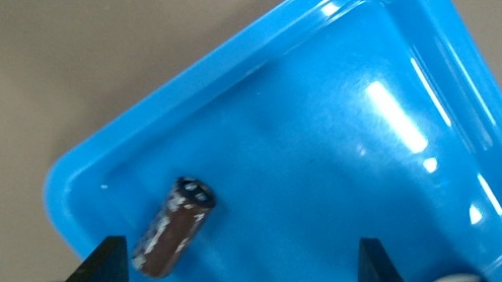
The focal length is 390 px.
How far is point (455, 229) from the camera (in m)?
0.263
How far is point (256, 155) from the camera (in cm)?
25.4
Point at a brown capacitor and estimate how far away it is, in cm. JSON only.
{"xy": [174, 226], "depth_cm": 23.6}
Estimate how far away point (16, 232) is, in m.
0.276
